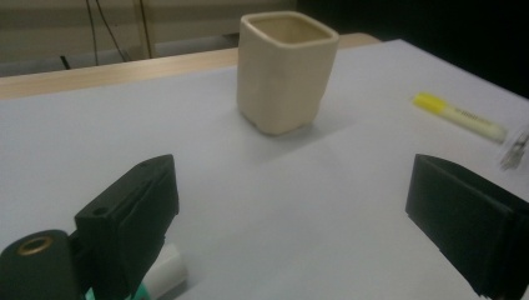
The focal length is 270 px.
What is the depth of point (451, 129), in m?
0.37
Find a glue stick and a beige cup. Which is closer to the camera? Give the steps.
Glue stick: pixel (164, 276), depth ≈ 17.4 cm
Beige cup: pixel (287, 69), depth ≈ 24.6 cm
Depths: 17.4 < 24.6
Closer: glue stick
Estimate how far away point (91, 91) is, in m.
0.33
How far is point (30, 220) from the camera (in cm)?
20.4
